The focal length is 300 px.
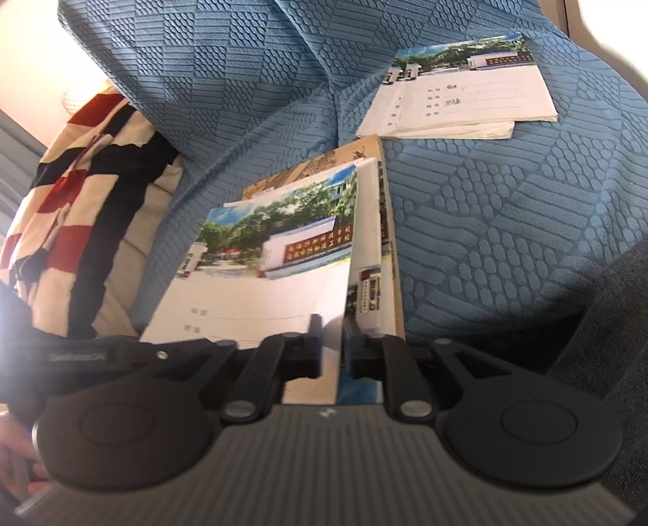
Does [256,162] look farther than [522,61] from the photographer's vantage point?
Yes

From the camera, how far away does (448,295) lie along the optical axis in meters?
0.211

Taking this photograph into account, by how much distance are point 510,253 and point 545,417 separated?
185 millimetres

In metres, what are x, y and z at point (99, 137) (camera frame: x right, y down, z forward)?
(-0.494, -0.251, 0.470)

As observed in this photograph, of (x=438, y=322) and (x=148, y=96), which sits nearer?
(x=438, y=322)

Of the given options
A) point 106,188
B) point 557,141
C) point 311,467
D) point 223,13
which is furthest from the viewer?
point 106,188

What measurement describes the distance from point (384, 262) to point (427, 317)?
0.053 metres

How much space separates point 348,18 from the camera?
0.324 meters

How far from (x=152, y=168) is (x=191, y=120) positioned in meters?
0.124

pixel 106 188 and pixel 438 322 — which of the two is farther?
pixel 106 188

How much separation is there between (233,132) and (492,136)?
1.444ft

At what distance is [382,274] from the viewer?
0.673ft

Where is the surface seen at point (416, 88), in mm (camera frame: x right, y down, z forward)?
(111, -205, 320)

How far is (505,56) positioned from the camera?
0.264m

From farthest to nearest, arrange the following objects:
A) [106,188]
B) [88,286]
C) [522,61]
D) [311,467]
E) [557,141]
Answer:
[106,188] → [88,286] → [522,61] → [557,141] → [311,467]

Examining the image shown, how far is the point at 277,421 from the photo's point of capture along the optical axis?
5.3cm

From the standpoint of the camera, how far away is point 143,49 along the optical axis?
1.160 ft

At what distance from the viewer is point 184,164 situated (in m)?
0.555

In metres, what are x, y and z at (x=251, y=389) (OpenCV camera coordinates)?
(-0.018, 0.032, 0.064)

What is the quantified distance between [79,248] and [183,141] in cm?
29.1

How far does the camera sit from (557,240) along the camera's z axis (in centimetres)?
17.5

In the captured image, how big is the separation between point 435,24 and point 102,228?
2.040ft

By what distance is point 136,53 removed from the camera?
0.357 metres
